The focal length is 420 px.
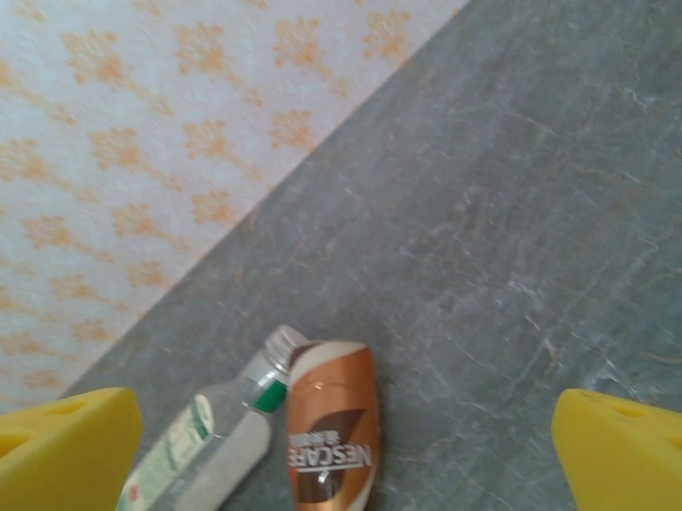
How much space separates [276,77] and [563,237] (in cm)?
32.4

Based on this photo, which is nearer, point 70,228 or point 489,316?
point 489,316

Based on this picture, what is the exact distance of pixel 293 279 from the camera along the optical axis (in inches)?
16.20

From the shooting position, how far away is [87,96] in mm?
401

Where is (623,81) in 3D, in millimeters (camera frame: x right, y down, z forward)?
(188, -115, 278)

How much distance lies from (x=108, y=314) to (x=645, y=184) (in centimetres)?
63.9

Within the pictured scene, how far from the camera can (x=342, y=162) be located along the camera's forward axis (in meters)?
0.45

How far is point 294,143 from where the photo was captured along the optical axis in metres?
0.49

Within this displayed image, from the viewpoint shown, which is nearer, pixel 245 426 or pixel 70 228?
pixel 245 426

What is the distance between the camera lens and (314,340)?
0.36m

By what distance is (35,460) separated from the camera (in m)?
0.06

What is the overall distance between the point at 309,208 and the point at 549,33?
268 mm

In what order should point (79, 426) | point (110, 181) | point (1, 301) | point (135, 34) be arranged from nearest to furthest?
point (79, 426)
point (135, 34)
point (110, 181)
point (1, 301)

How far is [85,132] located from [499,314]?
0.43 meters

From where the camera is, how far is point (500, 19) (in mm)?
385

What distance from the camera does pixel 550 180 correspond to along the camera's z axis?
0.28 m

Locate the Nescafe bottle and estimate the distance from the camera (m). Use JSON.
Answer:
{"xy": [331, 437], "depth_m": 0.240}

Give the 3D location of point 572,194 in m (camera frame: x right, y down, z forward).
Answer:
(0.146, -0.037, 0.266)
